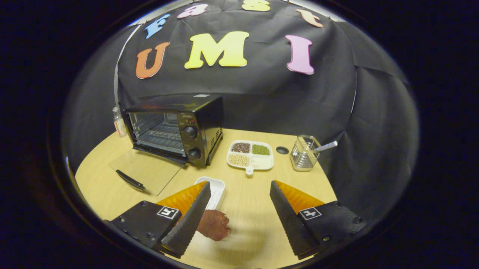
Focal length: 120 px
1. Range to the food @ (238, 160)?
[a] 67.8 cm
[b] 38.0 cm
b
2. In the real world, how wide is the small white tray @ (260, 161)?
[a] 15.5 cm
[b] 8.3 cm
a
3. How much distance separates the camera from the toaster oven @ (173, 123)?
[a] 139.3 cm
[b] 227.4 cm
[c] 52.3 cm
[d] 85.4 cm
c
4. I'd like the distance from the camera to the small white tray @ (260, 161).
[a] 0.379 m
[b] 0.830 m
a
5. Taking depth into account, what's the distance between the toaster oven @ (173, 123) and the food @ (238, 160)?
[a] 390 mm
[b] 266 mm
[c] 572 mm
a
